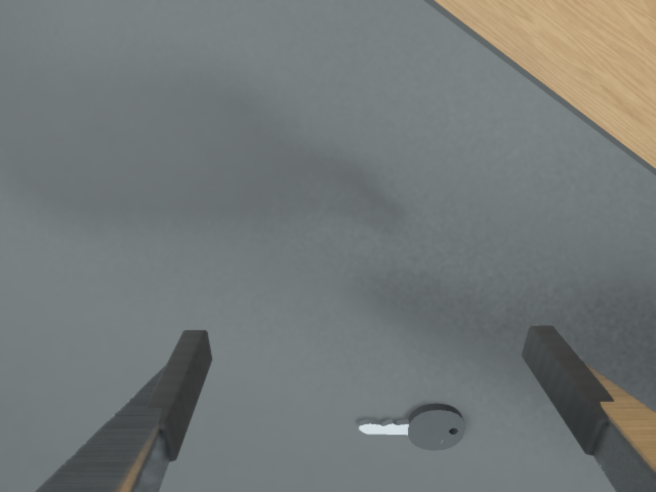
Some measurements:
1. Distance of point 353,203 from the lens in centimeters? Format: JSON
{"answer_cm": 13.6}
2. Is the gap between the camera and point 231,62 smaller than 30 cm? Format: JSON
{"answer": true}
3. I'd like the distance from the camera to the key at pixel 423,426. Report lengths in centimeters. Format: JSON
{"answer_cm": 17.5}
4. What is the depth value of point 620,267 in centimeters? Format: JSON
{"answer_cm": 14.3}
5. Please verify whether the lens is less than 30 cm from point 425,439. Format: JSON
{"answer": true}
